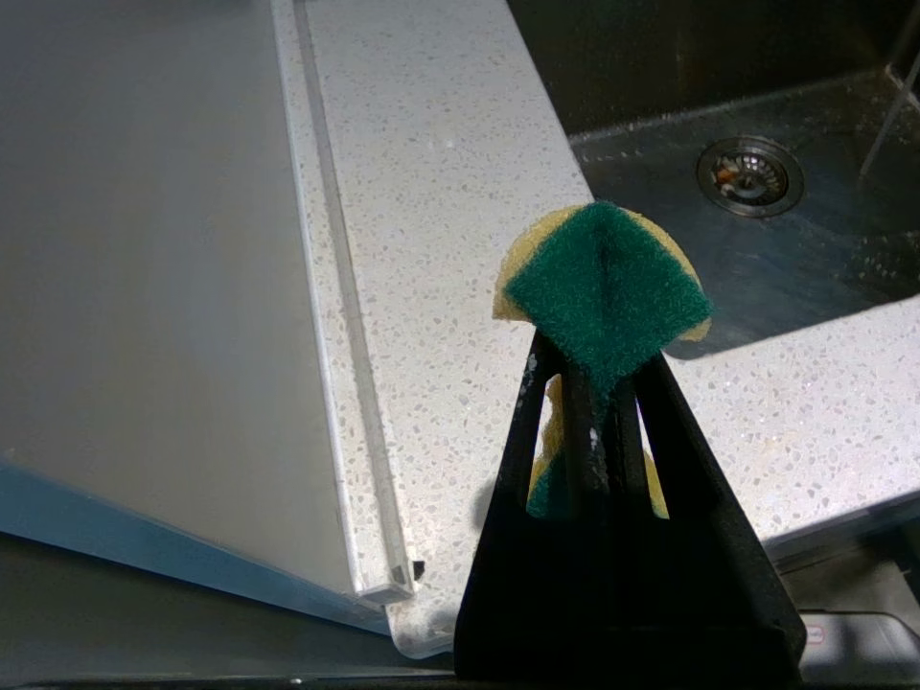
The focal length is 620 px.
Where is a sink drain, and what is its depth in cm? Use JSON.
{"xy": [751, 180], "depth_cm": 69.7}
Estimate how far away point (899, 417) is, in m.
0.322
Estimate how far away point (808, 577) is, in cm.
105.5
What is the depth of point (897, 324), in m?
0.350
